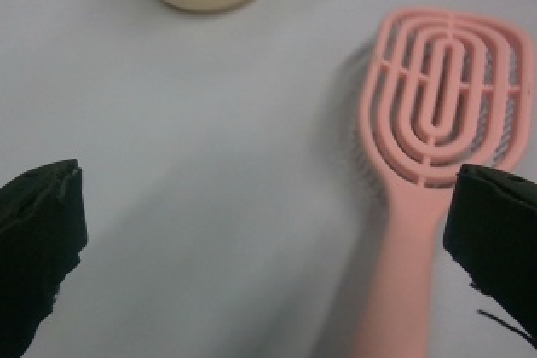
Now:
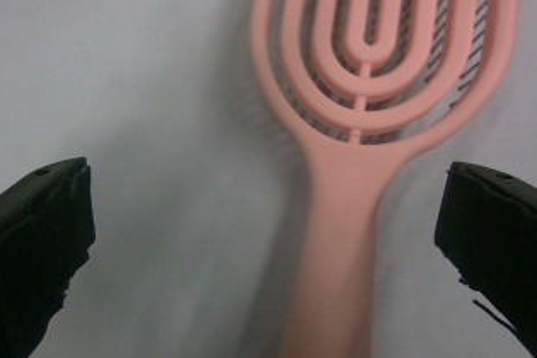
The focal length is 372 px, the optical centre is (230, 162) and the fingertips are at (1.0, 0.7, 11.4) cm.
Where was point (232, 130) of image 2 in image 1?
[325, 173]
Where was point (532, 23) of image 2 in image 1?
out of view
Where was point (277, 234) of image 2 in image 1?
[352, 253]
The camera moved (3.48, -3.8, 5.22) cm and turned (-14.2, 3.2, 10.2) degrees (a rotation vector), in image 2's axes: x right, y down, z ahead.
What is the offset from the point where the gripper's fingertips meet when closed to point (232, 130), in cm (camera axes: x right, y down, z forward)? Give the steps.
Same point in image 1: (325, 173)
Lens distortion: small
Without the rotation = (325, 173) rotated by (14.2, -3.2, -10.2) degrees = (298, 65)
Disparity in x = 298 - 232 = 66 px
Pixels from centre = 298 - 230 = 68 px
Depth = (focal length · move right - pixels from centre · move ahead) / disparity = (372 · 3.48 - 68 · 5.22) / 66 = (1294.56 - 354.96) / 66 = 939.6 / 66 = 14.2 cm
Right of the camera = (x - centre x) · depth / focal length = (232 - 230) · 14.2 / 372 = 0.1 cm
Down from the camera = (y - centre y) · depth / focal length = (130 - 162) · 14.2 / 372 = -1.2 cm
From the fingertips = (right, down, depth) - fingertips = (0.1, -1.2, 14.2) - (1.0, 0.7, 11.4) = (-0.9, -1.9, 2.8) cm
Between the fingers? no
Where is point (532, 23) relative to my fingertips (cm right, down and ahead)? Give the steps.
Same point in image 1: out of view, so can't triangulate
Depth by eye ≈ 13.5 cm
Right of the camera ≈ 11.1 cm
Down from the camera ≈ -5.1 cm
From the fingertips = (right, down, depth) - fingertips = (11.1, -5.1, 13.5) - (1.0, 0.7, 11.4) = (10.1, -5.8, 2.1) cm
Between the fingers? no
